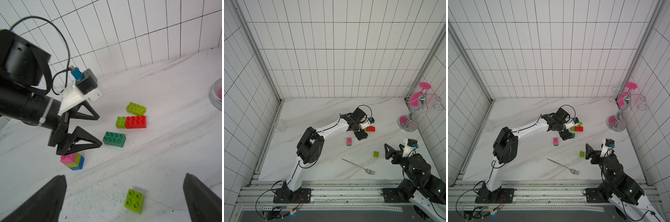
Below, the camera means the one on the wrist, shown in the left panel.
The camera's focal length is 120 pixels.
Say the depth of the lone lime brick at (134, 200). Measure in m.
0.251 m.

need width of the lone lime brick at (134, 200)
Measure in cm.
3.5 cm.

